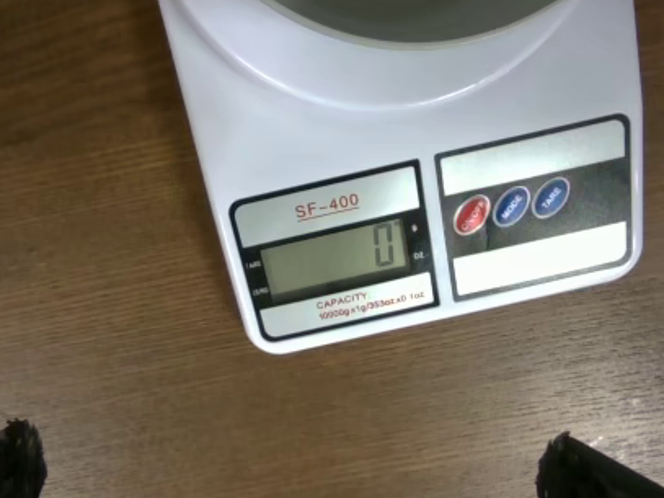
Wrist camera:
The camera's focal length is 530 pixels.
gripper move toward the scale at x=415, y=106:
3.8 centimetres right, 4.5 centimetres up and 11.2 centimetres forward
